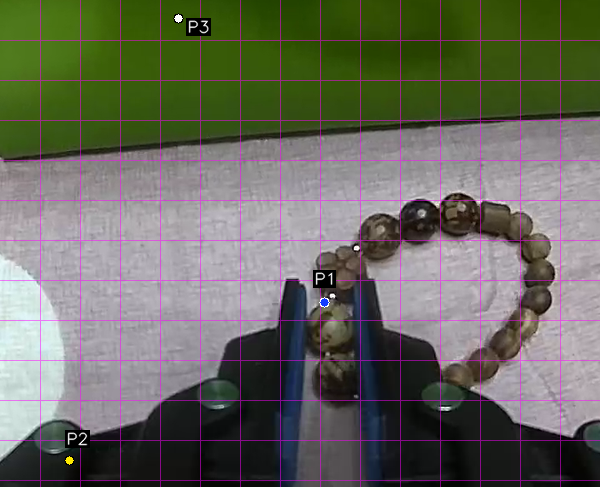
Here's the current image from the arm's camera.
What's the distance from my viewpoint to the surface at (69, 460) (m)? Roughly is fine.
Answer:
0.07 meters
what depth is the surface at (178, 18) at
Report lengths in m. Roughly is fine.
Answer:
0.11 meters
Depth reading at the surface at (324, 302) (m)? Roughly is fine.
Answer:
0.13 meters
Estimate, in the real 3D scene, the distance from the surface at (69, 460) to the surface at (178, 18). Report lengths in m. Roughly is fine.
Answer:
0.09 meters
